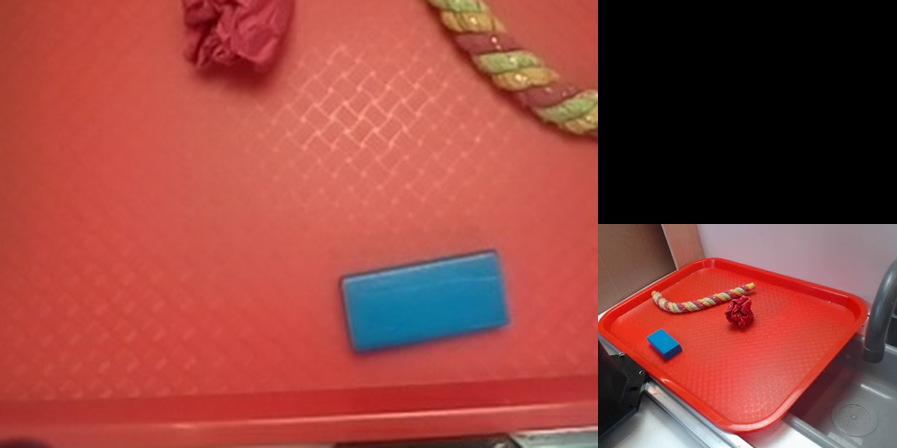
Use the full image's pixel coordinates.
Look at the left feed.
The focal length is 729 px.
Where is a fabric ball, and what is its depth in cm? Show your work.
Pixel: (238, 10)
Opposite edges: (183, 13), (293, 13)
Size in pixels = 293 - 183 = 110 px
Real size ≈ 4.0 cm
Depth = focal length · real size / size in pixels = 729 · 4.0 / 110 = 26.5 cm
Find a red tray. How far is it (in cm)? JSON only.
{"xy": [60, 357], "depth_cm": 28.4}
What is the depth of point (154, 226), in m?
0.29
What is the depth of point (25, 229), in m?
0.29
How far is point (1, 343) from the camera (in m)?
0.28
